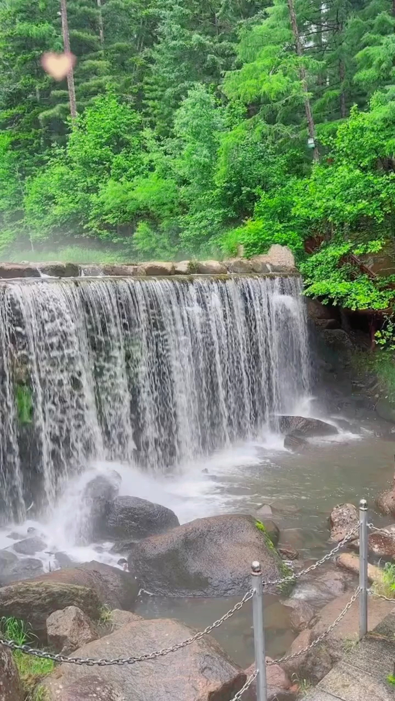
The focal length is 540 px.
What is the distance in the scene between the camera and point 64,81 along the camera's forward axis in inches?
1000

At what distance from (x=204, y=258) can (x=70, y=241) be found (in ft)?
24.1

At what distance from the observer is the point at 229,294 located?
36.7 ft

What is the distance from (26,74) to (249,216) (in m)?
15.5

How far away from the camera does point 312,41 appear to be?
21.6m

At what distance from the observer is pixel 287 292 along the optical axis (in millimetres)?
12547

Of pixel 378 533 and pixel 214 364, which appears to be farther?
pixel 214 364

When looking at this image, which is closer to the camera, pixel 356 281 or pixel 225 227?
pixel 356 281

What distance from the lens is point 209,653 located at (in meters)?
3.88

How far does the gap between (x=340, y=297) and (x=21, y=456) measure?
8018 mm

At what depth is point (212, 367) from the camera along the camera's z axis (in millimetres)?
10992

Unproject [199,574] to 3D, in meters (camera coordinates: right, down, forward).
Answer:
(0.02, 2.42, 5.84)

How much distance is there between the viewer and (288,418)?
1145 cm

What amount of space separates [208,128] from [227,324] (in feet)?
29.3

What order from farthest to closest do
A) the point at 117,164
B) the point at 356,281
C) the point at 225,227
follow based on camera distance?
the point at 117,164, the point at 225,227, the point at 356,281

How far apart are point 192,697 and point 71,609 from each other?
1.52 metres

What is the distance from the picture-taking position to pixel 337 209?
450 inches

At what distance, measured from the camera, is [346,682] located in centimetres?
335

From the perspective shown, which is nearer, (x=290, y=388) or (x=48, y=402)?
(x=48, y=402)

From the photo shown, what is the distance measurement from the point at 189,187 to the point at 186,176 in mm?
381

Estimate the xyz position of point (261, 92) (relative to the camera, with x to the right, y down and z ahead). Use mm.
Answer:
(1755, -7104, 14883)

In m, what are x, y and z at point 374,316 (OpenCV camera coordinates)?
(4.31, -0.83, 13.16)

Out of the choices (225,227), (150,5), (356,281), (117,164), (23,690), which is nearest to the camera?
(23,690)
